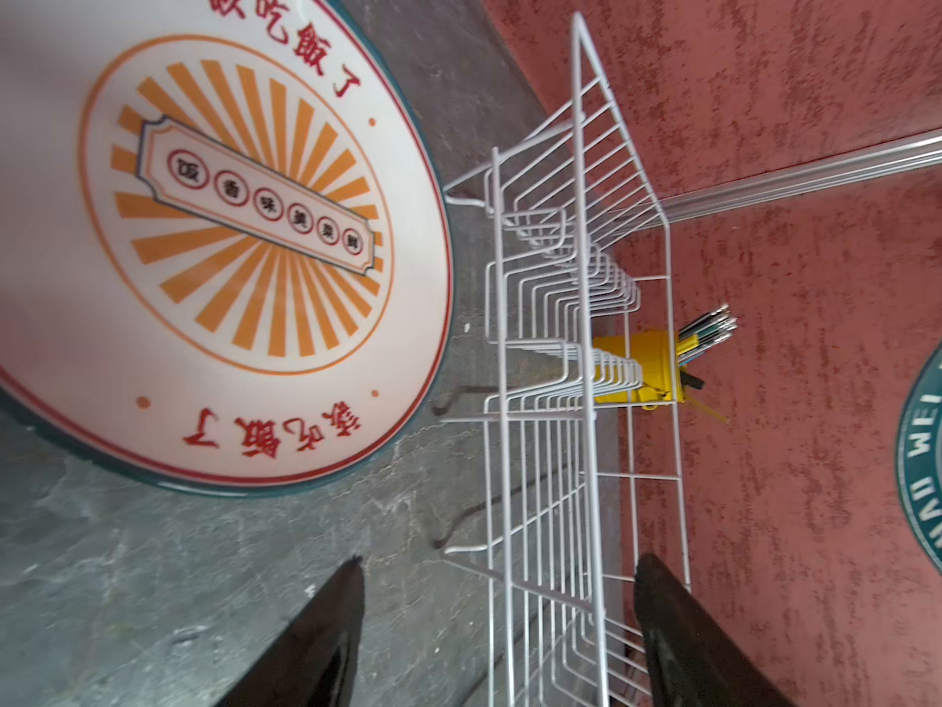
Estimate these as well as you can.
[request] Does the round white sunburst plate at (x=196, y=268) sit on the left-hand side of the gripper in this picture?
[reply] Yes
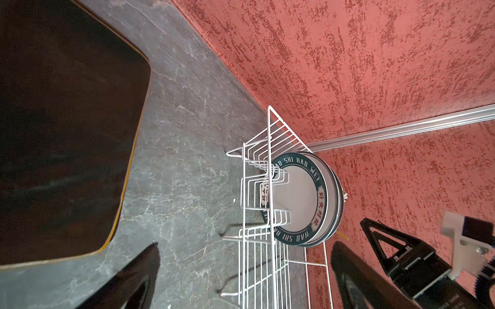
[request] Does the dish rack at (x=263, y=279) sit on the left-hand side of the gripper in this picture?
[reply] No
